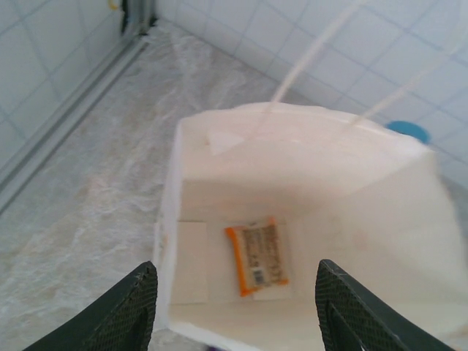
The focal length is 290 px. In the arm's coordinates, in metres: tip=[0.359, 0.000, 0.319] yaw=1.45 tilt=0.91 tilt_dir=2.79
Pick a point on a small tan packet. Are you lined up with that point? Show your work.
Small tan packet: at (257, 256)
Spot straight below the gripper: (167, 290)
Error right in the image ≈ 0.123 m
Error up in the image ≈ 0.047 m
Image right, in the arm's axes = (cos(yaw), sin(yaw)) = (cos(1.45), sin(1.45)) = (0.121, 0.993)
Image up, in the arm's axes = (-sin(yaw), cos(yaw)) = (-0.993, 0.121)
Move = error right × image right + error up × image up = 0.123 × (0.121, 0.993) + 0.047 × (-0.993, 0.121) = (-0.032, 0.128) m
New position = tip + move = (0.359, 0.000) + (-0.032, 0.128) = (0.327, 0.128) m
Length of the move = √((-0.032)² + 0.128²) = 0.132 m
Lined up (within 0.02 m)? 0.132 ≥ 0.02, so no
